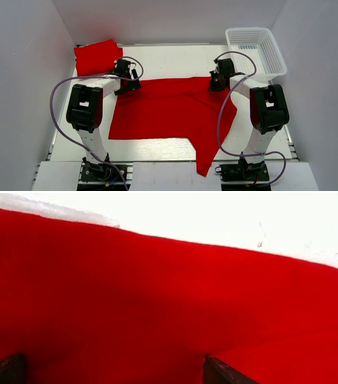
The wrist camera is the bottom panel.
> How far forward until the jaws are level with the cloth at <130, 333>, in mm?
9 mm
